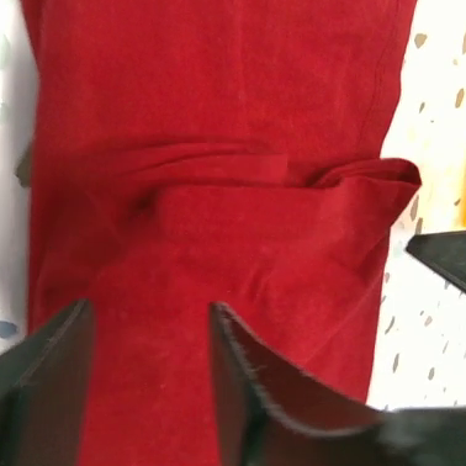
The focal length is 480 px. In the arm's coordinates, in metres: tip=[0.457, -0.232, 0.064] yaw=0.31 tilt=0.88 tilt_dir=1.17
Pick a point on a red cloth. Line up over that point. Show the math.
Red cloth: pixel (221, 67)
Where the gripper would land: (91, 281)
Error right in the picture: about 0.067 m
Error up in the picture: about 0.080 m
Picture right, in the arm's axes = (cos(yaw), sin(yaw)) = (cos(0.31), sin(0.31)) = (0.952, 0.305)
Picture up, in the arm's axes = (-sin(yaw), cos(yaw)) = (-0.305, 0.952)
Move = error right * picture right + error up * picture up = 0.067 * (0.952, 0.305) + 0.080 * (-0.305, 0.952) = (0.039, 0.097) m
Goal = tip + move = (0.457, -0.232) + (0.039, 0.097) = (0.496, -0.135) m
Distance to move = sqrt(0.039^2 + 0.097^2) = 0.105 m
Lined up before the move (within 0.02 m)? 0.105 >= 0.02, so no
